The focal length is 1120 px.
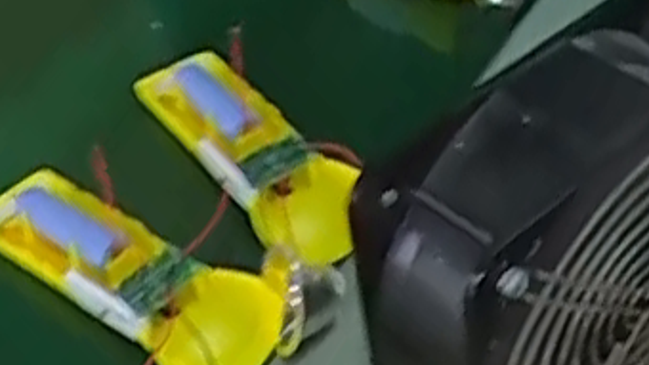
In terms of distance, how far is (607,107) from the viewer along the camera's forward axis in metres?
0.30

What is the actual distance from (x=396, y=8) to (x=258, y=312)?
0.675ft

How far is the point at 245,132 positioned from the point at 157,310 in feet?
0.30

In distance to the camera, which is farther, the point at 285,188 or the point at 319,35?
the point at 319,35

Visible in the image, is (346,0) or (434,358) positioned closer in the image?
(434,358)

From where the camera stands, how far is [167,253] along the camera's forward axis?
18.07 inches

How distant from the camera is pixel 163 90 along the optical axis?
0.53 metres

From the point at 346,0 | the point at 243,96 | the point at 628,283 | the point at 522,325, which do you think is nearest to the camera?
the point at 522,325

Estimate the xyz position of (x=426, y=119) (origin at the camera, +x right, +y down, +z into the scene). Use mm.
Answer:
(55, -34, 605)

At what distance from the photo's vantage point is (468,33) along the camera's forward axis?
549 millimetres

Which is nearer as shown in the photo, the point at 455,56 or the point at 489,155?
the point at 489,155

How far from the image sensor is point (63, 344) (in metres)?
0.54

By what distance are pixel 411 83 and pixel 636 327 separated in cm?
27.4

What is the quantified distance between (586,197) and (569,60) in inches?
1.64

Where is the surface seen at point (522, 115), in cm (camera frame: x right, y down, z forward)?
(5.5, -1.9, 30.8)

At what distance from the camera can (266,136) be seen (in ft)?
1.61

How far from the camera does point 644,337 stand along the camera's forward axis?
0.36 m

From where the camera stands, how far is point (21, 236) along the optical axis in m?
0.48

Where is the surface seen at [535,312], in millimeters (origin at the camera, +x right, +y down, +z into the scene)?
(57, 35, 300)

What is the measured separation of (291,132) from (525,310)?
21.3cm

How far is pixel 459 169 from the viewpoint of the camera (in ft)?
1.03

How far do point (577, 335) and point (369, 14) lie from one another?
0.30 meters

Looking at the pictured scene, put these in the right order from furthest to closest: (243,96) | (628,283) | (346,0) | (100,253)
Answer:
(346,0), (243,96), (100,253), (628,283)
